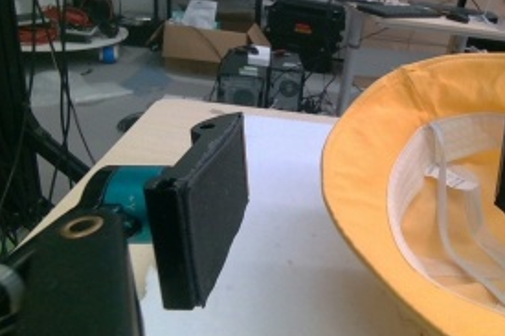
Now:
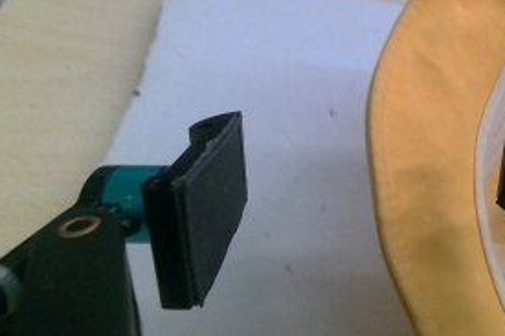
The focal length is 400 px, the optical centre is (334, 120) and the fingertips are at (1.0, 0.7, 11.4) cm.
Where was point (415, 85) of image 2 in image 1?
[351, 141]
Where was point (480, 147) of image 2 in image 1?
[393, 177]
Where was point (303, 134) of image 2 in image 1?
[304, 198]
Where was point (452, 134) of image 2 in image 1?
[372, 166]
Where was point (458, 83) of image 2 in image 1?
[378, 143]
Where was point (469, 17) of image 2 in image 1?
[385, 113]
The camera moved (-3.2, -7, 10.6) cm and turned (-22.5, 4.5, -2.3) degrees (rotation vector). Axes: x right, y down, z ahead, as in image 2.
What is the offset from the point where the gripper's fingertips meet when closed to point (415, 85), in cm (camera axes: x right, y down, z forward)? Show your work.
Same point in image 1: (351, 141)
Lens distortion: small
Without the rotation = (351, 141) rotated by (22.5, -4.5, 2.3) degrees = (322, -22)
Parallax in y = -22 - 85 = -107 px
Pixels from centre = -22 - 120 = -142 px
Depth = (focal length * move down - pixels from centre * move ahead) / parallax = (400 * (-7) - (-142) * 10.6) / (-107) = (-2800 - (-1505.2)) / (-107) = -1294.8 / (-107) = 12.1 cm
Right of the camera = (x - centre x) * depth / focal length = (415 - 334) * 12.1 / 400 = 2.5 cm
Down from the camera = (y - centre y) * depth / focal length = (85 - 120) * 12.1 / 400 = -1.1 cm
Offset = (right, down, depth) - fingertips = (2.5, -1.1, 12.1) - (1.0, 0.7, 11.4) = (1.5, -1.8, 0.7) cm
Between the fingers? maybe
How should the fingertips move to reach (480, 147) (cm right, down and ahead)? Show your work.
Same point in image 1: (393, 177)
Lens distortion: small
Without the rotation = (393, 177) rotated by (22.5, -4.5, 2.3) degrees = (363, 19)
Parallax in y = 19 - 147 = -128 px
Pixels from centre = 19 - 120 = -101 px
Depth = (focal length * move down - pixels from centre * move ahead) / parallax = (400 * (-7) - (-101) * 10.6) / (-128) = (-2800 - (-1070.6)) / (-128) = -1729.4 / (-128) = 13.5 cm
Right of the camera = (x - centre x) * depth / focal length = (480 - 334) * 13.5 / 400 = 4.9 cm
Down from the camera = (y - centre y) * depth / focal length = (147 - 120) * 13.5 / 400 = 0.9 cm
Offset = (right, down, depth) - fingertips = (4.9, 0.9, 13.5) - (1.0, 0.7, 11.4) = (3.9, 0.2, 2.1) cm
Between the fingers? no
